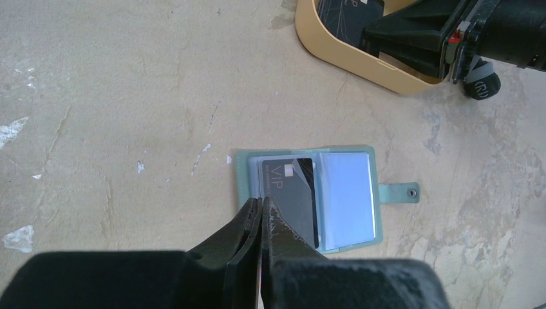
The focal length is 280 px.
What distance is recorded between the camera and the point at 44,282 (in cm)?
3.0

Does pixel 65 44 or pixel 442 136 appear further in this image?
pixel 442 136

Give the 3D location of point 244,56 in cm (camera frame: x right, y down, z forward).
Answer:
(-3.1, -9.5, 26.0)

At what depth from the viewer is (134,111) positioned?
217mm

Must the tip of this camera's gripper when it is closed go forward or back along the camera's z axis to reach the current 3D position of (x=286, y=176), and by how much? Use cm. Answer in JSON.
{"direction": "forward", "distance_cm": 10.1}

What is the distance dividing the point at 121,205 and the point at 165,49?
0.432ft

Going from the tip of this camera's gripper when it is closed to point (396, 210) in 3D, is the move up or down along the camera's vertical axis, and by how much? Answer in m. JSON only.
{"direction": "down", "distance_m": 0.036}

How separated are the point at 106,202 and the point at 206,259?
0.571ft

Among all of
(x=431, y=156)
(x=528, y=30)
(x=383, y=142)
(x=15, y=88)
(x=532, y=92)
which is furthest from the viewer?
(x=532, y=92)

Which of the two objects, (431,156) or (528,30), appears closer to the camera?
(528,30)

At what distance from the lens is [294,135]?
0.899 ft

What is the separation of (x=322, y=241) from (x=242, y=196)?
9.1 cm

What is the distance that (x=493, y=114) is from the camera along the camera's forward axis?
0.422m

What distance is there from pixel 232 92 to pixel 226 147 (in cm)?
5.1

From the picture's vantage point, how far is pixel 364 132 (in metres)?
0.311

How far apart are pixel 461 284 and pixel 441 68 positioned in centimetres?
27.8

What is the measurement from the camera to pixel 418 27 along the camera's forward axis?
0.261 metres

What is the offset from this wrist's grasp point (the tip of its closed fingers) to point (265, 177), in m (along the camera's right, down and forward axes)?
(-0.002, -0.007, 0.091)

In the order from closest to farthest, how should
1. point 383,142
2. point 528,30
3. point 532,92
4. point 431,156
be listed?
point 528,30, point 383,142, point 431,156, point 532,92

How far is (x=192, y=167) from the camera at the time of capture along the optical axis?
231mm

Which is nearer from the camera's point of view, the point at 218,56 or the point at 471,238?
the point at 218,56

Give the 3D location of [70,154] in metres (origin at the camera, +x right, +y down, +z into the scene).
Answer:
(-0.148, -0.002, 0.197)

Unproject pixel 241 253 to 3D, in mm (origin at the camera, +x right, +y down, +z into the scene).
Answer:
(-10, 26, 73)

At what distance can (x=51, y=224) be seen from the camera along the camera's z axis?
18.8 centimetres

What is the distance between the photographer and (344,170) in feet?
0.924

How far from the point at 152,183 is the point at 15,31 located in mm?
138

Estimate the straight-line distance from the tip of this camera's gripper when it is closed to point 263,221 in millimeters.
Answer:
43
